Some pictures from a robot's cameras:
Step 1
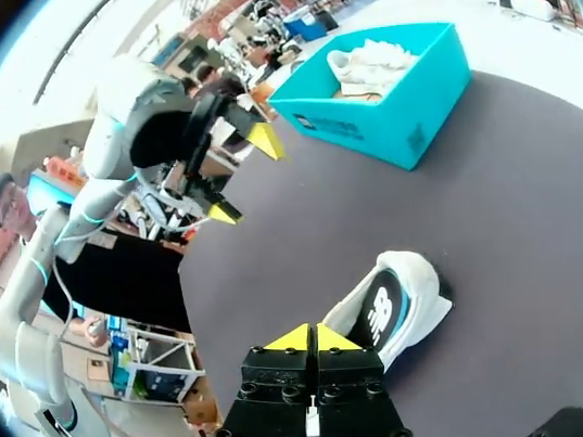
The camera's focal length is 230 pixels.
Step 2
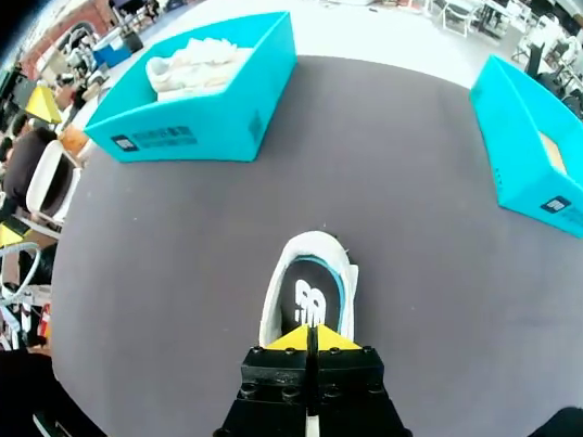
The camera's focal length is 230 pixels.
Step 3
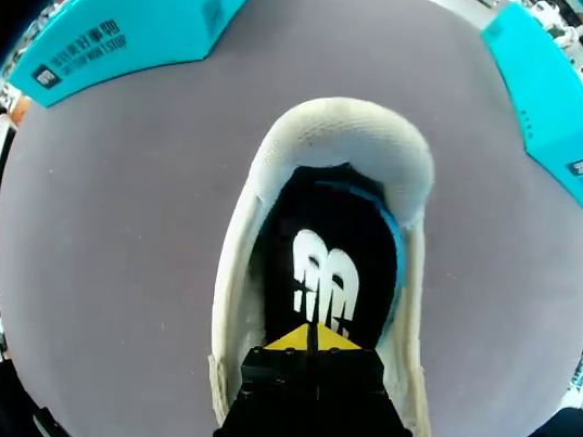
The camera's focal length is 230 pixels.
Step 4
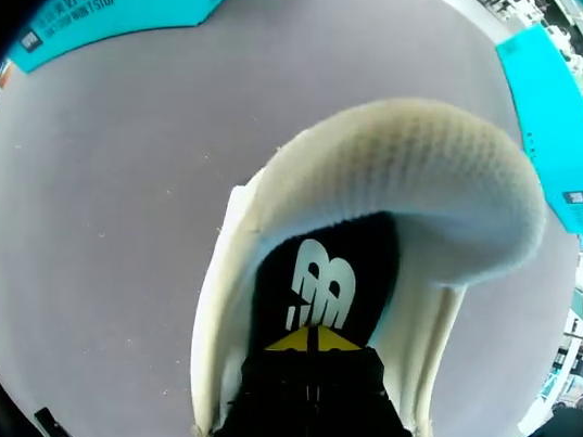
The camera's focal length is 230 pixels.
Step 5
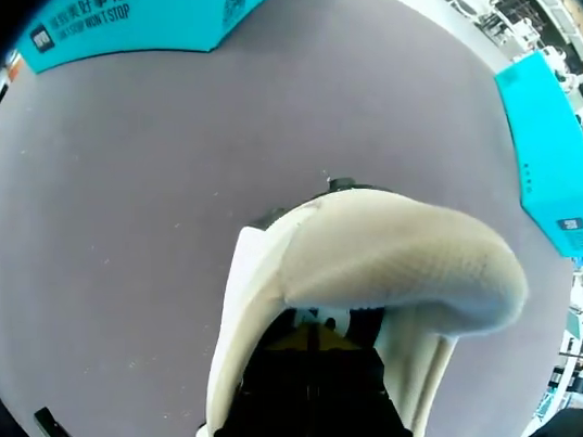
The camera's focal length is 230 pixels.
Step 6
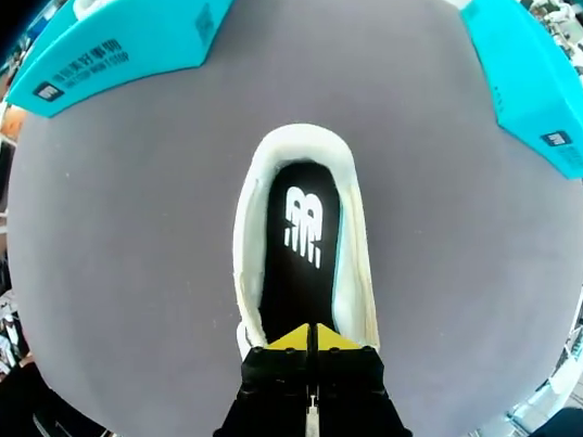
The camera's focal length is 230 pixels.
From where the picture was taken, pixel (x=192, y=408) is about 206 millimetres away.
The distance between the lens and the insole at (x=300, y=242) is 166 millimetres.
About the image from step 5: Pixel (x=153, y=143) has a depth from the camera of 131 millimetres.
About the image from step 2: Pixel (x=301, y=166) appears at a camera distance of 330 millimetres.
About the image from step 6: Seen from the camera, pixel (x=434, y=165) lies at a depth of 214 millimetres.
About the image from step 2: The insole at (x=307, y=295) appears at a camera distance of 185 millimetres.
